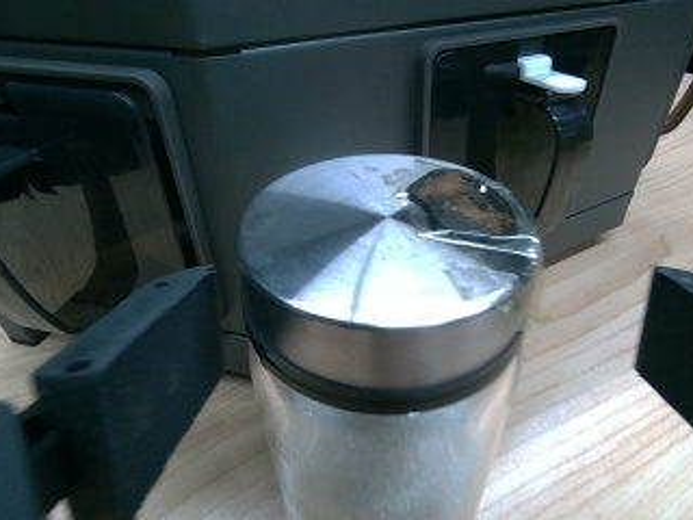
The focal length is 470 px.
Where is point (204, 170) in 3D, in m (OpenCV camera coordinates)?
(-0.026, -0.017, 0.090)

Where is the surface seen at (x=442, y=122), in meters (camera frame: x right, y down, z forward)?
(0.023, -0.032, 0.110)

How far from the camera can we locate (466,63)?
4.13 inches

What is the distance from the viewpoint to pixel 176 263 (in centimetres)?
10.0

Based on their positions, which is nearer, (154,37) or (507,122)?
(154,37)

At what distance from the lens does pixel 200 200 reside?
95 millimetres

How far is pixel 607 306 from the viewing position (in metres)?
0.150

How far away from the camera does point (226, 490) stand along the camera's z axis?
106 mm

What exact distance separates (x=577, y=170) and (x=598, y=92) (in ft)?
0.132

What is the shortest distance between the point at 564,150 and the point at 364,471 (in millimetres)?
84

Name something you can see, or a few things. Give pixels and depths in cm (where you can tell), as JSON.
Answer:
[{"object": "jar", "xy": [388, 358]}, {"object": "tray", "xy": [479, 113], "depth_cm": 11.3}]

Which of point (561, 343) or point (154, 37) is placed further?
point (561, 343)

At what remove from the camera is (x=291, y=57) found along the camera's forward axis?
0.086 meters

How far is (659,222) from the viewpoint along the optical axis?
18.9 centimetres

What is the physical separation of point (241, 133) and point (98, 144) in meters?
0.026

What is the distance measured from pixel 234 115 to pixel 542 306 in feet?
0.373

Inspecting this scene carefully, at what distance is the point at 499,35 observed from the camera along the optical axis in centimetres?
10.5
